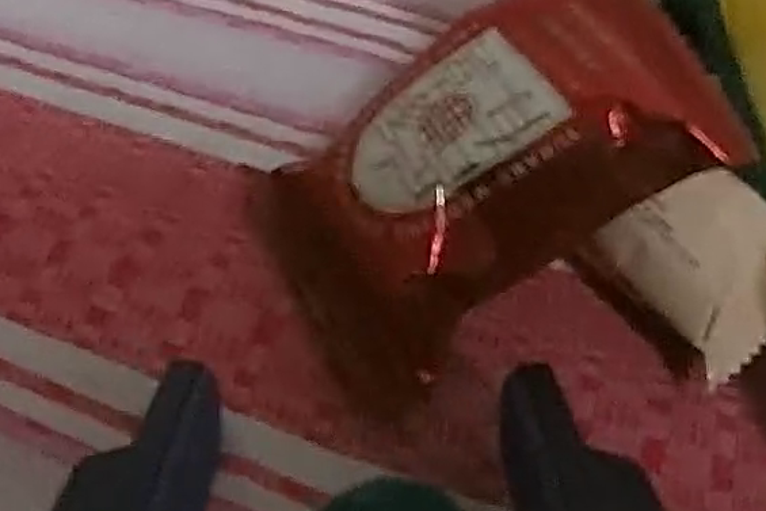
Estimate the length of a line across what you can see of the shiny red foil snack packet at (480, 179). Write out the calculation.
Physical size ≈ 8.8 cm
Opposite edges: (304, 307), (681, 36)
Size in the image = sqrt((681 - 304)^2 + (307 - 36)^2) = 464 px
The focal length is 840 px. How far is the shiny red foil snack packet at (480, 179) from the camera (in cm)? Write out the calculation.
Distance = focal length * physical size / size in the image = 840 * 8.8 / 464 = 15.9 cm
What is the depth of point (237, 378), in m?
0.152
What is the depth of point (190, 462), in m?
0.105
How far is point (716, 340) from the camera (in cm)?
14.6
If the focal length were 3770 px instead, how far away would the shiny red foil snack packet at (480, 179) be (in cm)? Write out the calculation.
Distance = focal length * physical size / size in the image = 3770 * 8.8 / 464 = 71.5 cm
